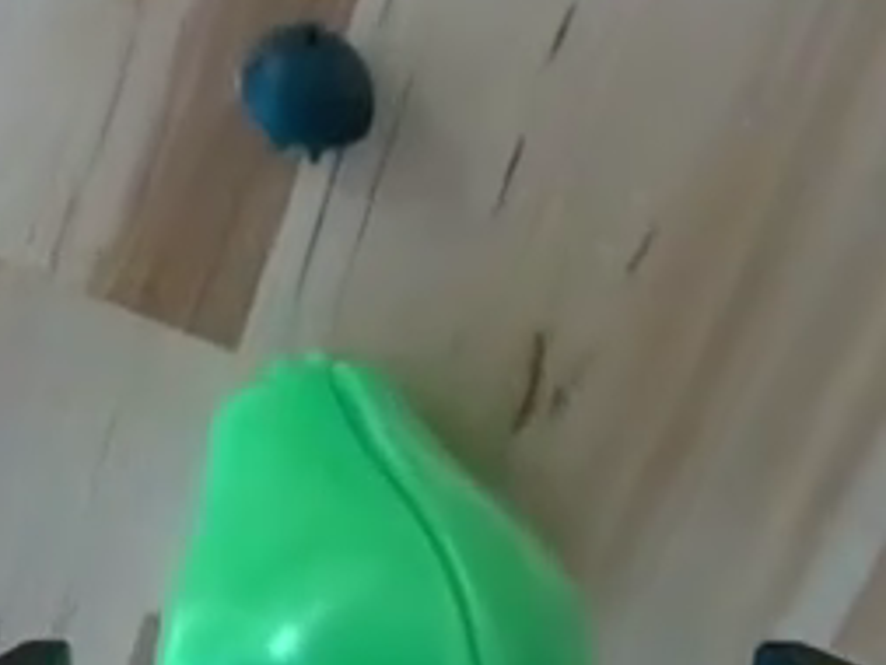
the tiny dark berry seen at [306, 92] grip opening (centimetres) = 1.6
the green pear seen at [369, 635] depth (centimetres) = 11.5
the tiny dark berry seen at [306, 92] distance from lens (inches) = 5.0
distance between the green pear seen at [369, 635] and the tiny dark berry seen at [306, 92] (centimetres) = 6.1
